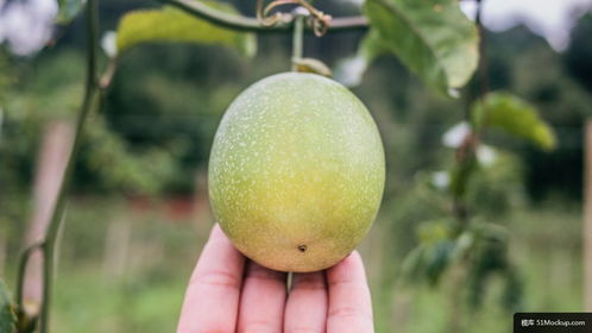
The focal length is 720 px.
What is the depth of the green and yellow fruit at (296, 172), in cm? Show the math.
Edges: (298, 72), (298, 273)
True size ≈ 6.9 cm
Size in pixels = 273 - 72 = 201 px
Depth = focal length × true size / size in pixels = 720 × 6.9 / 201 = 24.7 cm
